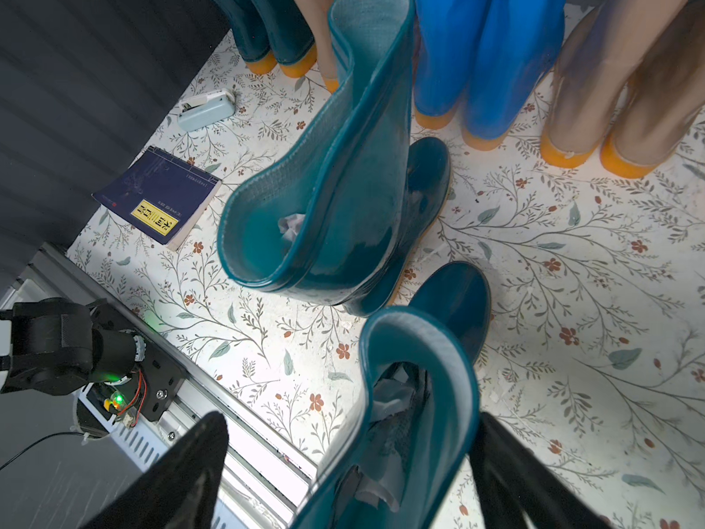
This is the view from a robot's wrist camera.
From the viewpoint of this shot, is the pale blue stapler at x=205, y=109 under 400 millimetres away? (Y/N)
N

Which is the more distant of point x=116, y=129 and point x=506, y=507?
point x=116, y=129

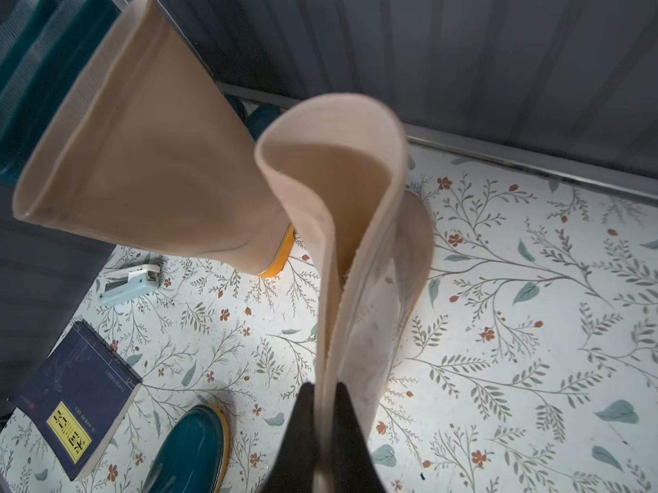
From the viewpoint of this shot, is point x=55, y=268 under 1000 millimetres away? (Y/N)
Y

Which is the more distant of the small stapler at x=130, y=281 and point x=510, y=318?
small stapler at x=130, y=281

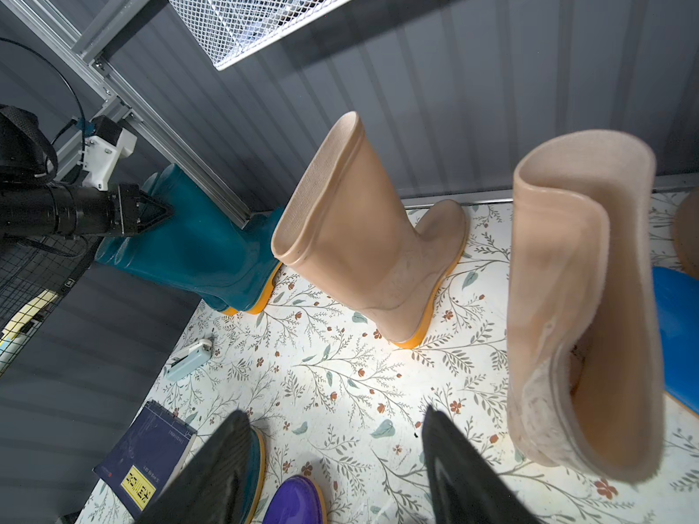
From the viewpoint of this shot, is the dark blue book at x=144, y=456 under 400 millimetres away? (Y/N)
N

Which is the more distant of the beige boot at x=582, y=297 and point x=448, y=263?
point x=448, y=263

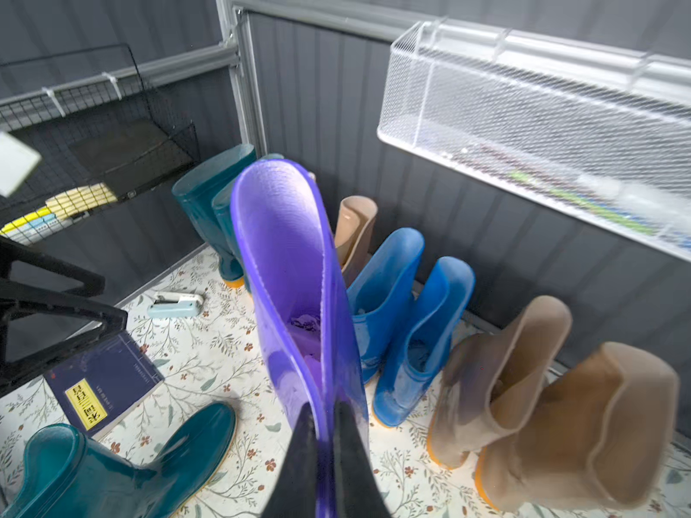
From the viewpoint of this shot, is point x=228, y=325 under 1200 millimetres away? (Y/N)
Y

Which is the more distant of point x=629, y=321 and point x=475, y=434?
point x=629, y=321

